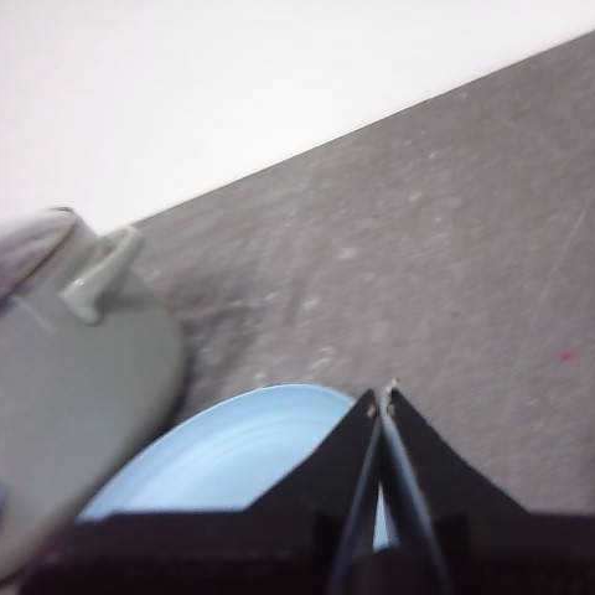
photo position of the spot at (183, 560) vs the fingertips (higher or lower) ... Lower.
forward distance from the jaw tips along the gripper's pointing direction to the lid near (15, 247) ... 29.0 centimeters.
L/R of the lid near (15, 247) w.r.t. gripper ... Left.
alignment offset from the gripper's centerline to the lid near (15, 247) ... Left by 27.3 centimeters; down by 4.5 centimeters.
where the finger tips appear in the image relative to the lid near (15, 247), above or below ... Below.
